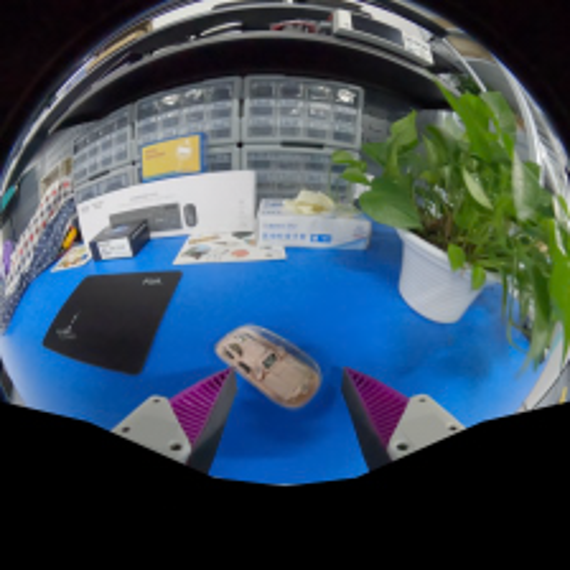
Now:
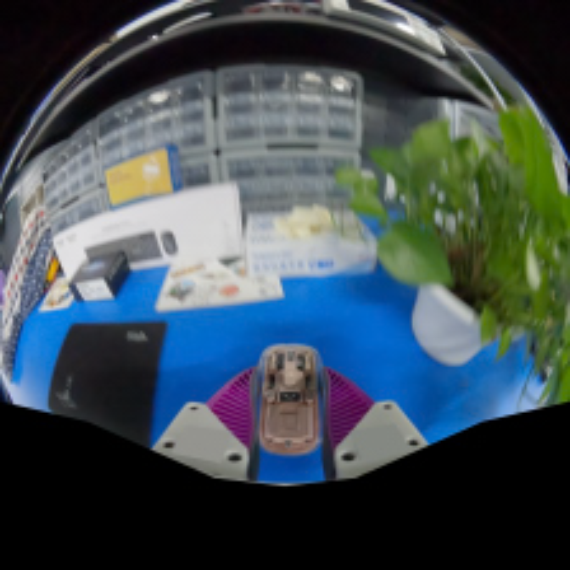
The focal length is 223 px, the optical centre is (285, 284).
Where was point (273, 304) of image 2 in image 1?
[277, 266]
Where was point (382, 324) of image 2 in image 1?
[372, 285]
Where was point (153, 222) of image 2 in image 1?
[179, 196]
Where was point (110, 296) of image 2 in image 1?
[130, 254]
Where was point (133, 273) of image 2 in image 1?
[153, 241]
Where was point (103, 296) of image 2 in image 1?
[122, 254]
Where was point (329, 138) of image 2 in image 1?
[334, 140]
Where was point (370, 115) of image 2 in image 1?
[372, 125]
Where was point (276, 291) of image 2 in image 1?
[280, 255]
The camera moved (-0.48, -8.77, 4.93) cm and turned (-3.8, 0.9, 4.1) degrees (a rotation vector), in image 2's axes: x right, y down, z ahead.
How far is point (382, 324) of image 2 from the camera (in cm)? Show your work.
Match in image 1: (372, 285)
Lens distortion: too large to triangulate
Depth by eye ≈ 29.3 cm
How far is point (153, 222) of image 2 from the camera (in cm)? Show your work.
Match in image 1: (179, 196)
Lens distortion: too large to triangulate
Depth by eye ≈ 35.5 cm
